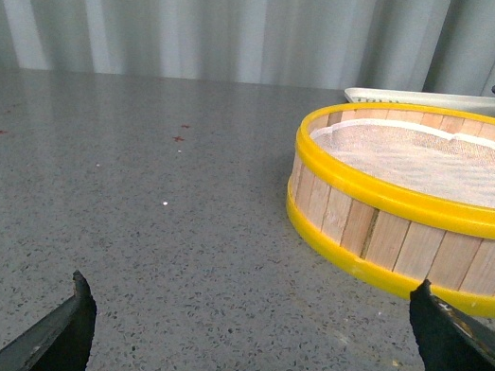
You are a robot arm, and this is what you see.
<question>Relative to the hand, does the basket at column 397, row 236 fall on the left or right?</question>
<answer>Right.</answer>
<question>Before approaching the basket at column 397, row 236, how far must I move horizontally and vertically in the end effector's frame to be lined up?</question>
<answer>Right: 9.8 cm, down: 4.7 cm.</answer>
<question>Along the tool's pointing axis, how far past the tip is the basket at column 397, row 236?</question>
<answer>Approx. 10.9 cm.</answer>
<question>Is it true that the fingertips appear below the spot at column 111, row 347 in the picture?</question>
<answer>No.</answer>
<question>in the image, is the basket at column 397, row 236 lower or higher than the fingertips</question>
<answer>Higher.</answer>
